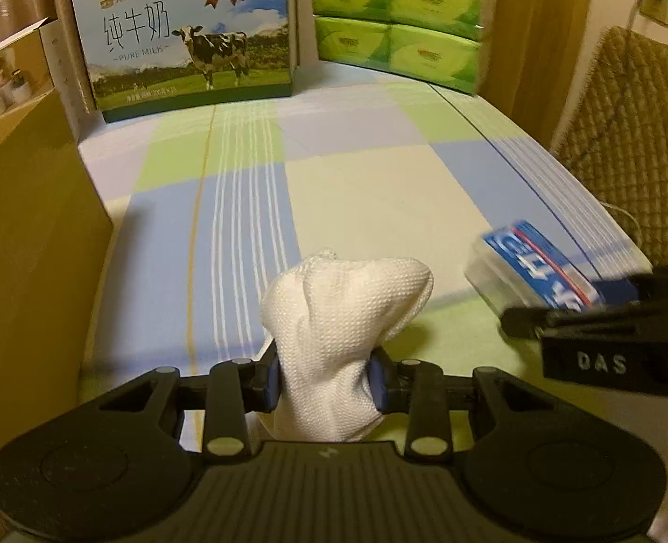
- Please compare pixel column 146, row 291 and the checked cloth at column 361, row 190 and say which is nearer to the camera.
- pixel column 146, row 291
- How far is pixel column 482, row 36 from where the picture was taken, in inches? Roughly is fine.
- 14in
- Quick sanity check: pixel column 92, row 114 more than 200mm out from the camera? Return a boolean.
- true
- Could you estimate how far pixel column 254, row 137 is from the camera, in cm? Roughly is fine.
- 33cm
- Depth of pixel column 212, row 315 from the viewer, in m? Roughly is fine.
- 0.20m
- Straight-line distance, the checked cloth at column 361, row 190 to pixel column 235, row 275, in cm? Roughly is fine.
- 12cm
